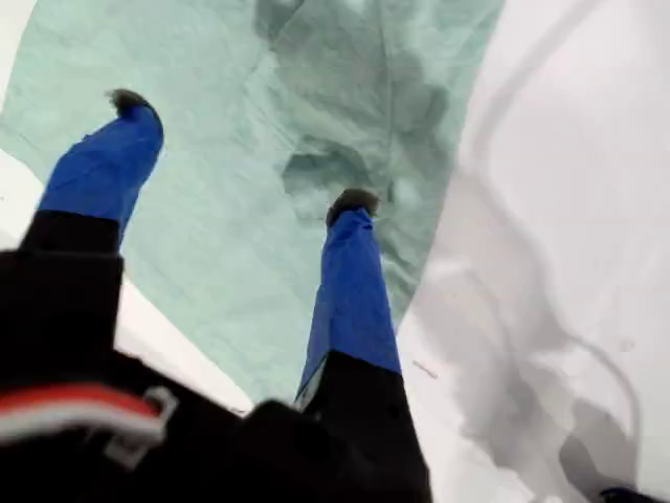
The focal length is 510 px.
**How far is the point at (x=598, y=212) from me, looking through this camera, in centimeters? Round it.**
23

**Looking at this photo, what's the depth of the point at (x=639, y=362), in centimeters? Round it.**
25

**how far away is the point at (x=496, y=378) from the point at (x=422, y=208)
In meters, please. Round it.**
0.11

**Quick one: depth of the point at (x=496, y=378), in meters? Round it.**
0.29

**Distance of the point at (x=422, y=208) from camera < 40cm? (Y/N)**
Y

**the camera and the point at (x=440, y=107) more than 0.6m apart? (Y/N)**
N

